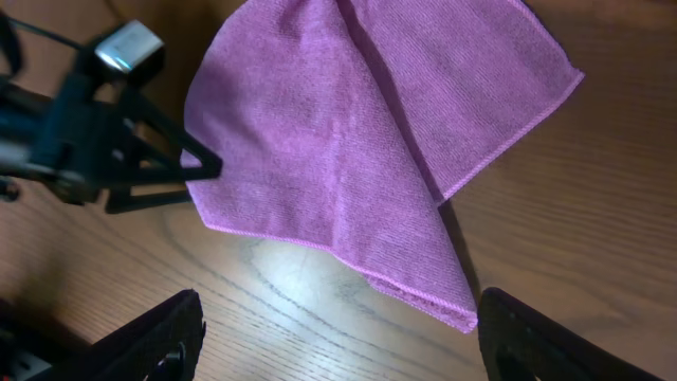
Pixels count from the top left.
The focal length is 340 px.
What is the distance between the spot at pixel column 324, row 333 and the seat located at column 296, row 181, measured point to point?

I'd need a view that shows the seat, and this one doesn't.

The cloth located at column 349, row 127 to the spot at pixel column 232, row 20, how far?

approx 0.123 meters

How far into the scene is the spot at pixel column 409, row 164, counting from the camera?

0.235 meters, roughly.

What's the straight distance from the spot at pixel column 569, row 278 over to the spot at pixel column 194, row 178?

I'd say 0.269 meters.

